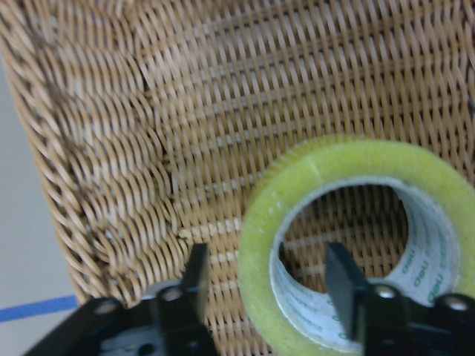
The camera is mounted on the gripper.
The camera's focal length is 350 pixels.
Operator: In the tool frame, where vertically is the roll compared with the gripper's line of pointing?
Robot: Approximately 3.1 cm down.
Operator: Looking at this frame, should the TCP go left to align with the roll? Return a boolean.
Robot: false
